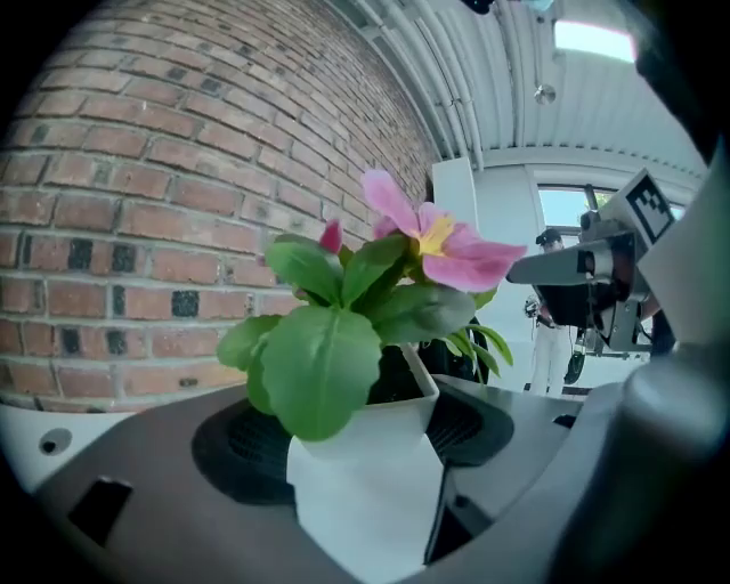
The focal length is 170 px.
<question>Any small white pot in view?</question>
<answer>yes</answer>
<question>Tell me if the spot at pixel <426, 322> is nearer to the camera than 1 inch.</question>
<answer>no</answer>
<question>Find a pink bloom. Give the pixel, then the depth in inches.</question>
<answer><439, 245>, 2.8 inches</answer>
